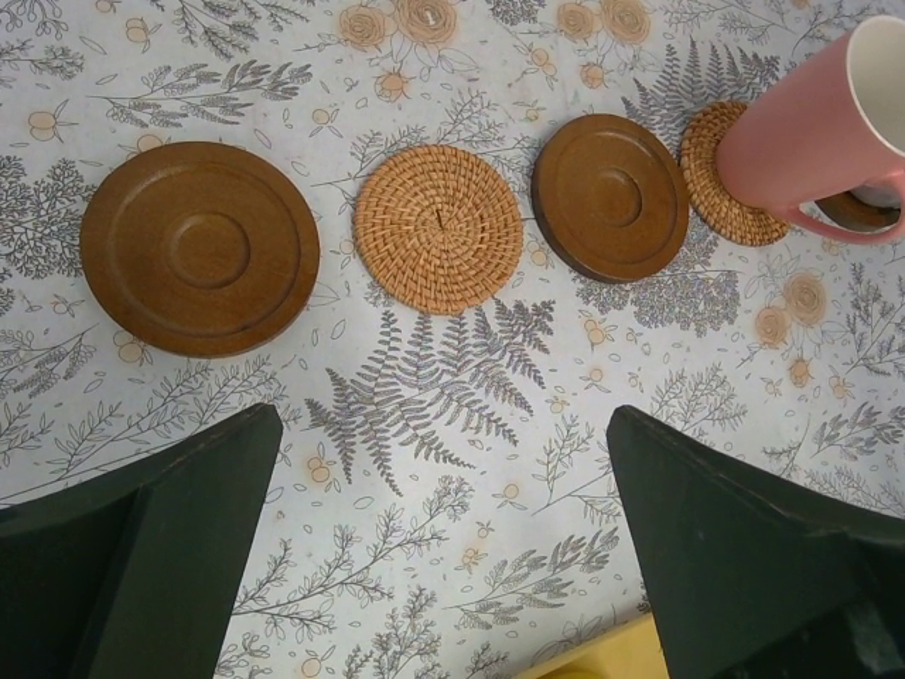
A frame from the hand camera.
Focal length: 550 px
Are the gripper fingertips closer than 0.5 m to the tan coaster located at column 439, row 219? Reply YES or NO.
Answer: YES
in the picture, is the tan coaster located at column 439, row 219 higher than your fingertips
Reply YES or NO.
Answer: YES
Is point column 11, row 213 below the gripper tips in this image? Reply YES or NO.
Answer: NO
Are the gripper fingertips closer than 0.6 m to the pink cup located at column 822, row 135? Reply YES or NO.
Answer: YES
